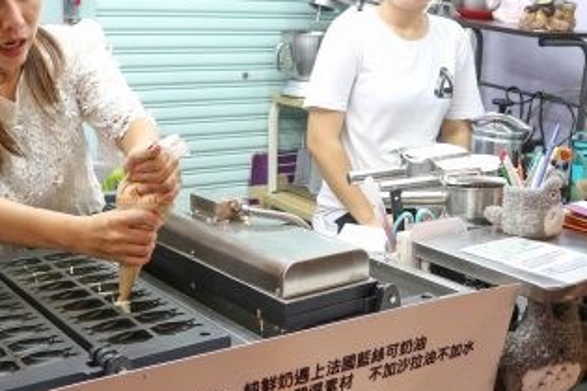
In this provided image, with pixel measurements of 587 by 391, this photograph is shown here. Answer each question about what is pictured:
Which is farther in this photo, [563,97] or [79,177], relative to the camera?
[563,97]

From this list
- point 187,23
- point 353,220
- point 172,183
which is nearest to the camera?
point 172,183

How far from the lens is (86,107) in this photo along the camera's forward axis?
6.90 feet

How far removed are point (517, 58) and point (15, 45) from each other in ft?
14.0

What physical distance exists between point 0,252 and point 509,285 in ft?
3.57

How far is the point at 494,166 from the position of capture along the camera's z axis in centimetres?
231

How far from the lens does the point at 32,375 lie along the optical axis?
4.06 ft

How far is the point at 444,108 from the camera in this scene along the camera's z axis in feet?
10.3

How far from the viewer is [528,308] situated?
185 cm

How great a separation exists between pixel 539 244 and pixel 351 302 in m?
0.62

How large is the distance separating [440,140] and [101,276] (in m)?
1.90

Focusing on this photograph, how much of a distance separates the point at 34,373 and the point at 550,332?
3.48 ft

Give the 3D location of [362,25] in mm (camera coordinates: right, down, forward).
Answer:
(235, -572, 3026)

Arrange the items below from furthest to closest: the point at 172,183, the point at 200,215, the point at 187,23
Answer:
1. the point at 187,23
2. the point at 200,215
3. the point at 172,183

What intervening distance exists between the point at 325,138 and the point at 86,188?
1.09 m

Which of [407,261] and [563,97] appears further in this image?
[563,97]

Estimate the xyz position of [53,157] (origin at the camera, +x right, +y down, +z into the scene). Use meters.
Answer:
(-0.53, -0.08, 2.02)

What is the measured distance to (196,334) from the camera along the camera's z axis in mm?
1393

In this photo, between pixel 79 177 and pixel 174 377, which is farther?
pixel 79 177

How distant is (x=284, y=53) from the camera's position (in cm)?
561

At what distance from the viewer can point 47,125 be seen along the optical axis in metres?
2.02

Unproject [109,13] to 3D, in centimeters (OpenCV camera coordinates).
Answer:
(-99, -98, 495)

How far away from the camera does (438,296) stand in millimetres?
1689
